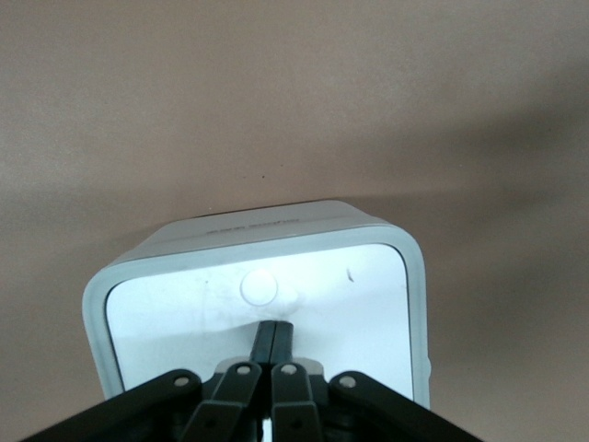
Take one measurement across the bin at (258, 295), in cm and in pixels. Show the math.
Physical size ≈ 14.3 cm
Edge pixels: (85, 295), (425, 305)
Apparent size = √((425 − 85)² + (305 − 295)²) = 340 px
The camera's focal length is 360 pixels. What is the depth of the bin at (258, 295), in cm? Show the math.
Distance = focal length × physical size ÷ apparent size = 360 × 14.3 ÷ 340 = 15.1 cm
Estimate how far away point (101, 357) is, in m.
0.148
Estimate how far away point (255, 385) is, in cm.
11.0
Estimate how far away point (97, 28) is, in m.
0.225
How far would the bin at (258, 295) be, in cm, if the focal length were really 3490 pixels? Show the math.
Distance = focal length × physical size ÷ apparent size = 3490 × 14.3 ÷ 340 = 146.8 cm
